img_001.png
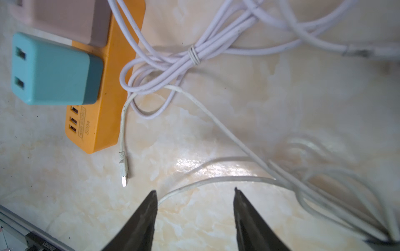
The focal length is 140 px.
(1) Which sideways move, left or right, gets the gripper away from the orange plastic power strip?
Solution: Right
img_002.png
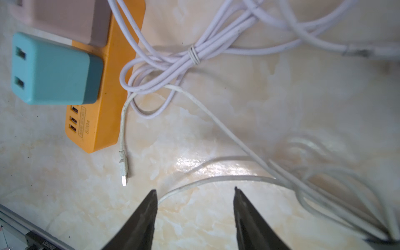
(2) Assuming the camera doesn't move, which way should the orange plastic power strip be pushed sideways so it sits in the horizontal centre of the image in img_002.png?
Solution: Right
